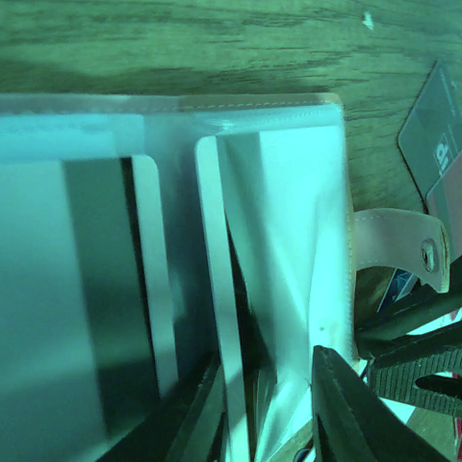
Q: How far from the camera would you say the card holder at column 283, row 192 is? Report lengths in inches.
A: 3.9 inches
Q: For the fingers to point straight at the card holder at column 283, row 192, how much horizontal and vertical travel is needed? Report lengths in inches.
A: Right by 0.1 inches / up by 1.6 inches
